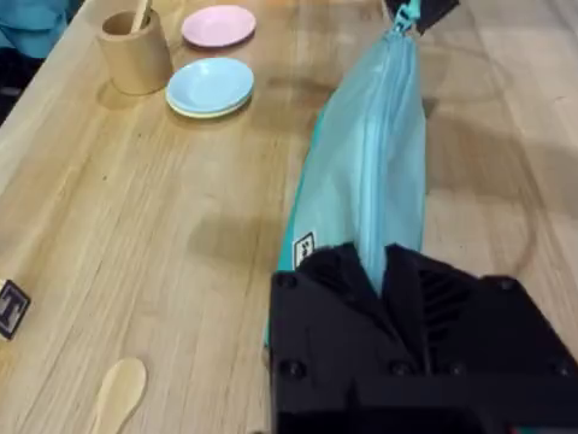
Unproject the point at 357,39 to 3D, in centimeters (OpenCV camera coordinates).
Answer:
(6.9, -18.2, 45.6)

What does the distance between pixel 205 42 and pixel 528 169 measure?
31.9cm

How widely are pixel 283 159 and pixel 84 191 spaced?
0.160 meters

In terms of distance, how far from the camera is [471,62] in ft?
1.389

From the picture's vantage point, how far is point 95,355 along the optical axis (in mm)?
256

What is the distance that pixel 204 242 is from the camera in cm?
30.5

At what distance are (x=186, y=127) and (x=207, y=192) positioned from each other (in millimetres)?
81

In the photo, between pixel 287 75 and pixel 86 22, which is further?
pixel 86 22

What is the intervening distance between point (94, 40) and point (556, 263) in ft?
1.594

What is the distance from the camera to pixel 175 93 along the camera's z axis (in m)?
0.390

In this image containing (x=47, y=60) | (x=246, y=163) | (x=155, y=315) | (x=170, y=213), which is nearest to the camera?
(x=155, y=315)

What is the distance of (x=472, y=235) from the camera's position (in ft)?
0.992

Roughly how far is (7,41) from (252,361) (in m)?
1.948

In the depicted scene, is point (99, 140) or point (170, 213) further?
point (99, 140)

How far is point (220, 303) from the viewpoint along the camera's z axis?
0.276 metres

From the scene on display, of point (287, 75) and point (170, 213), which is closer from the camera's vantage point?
point (170, 213)

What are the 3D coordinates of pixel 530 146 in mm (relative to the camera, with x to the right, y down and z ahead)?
(187, -55, 353)

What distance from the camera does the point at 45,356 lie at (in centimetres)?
25.6

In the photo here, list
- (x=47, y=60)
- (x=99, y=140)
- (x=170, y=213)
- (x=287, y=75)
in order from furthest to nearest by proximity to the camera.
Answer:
(x=47, y=60) > (x=287, y=75) > (x=99, y=140) > (x=170, y=213)

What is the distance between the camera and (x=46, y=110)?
15.96 inches

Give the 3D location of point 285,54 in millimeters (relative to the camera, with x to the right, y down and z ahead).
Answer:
(-3, -163, 443)

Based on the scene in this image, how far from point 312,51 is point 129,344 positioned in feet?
1.080

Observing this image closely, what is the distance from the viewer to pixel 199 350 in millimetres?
257
